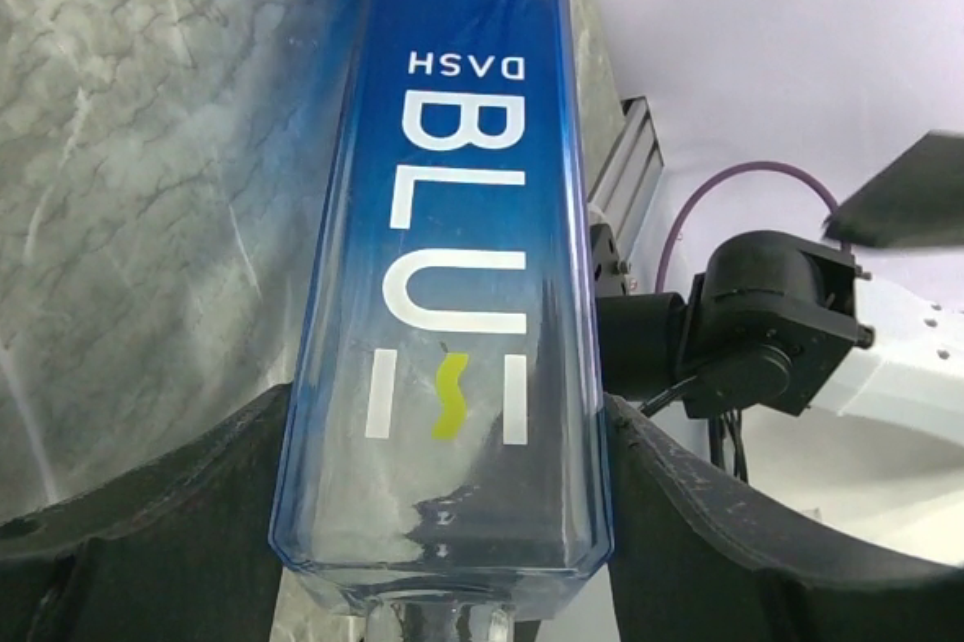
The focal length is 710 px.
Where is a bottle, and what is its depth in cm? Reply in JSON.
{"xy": [441, 538], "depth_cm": 11.6}
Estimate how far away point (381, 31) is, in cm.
18.4
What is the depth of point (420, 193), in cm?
15.4
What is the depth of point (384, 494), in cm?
11.9
